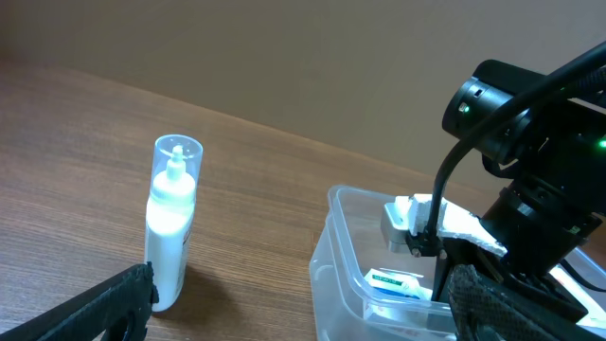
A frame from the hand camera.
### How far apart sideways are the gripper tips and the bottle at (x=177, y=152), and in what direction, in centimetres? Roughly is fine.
left: 8 cm

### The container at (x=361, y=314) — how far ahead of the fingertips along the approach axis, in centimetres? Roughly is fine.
approximately 8 cm

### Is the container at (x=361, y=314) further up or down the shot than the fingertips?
down

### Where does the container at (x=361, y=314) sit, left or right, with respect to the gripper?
right

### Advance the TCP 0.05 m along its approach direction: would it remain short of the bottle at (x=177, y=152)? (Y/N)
Y

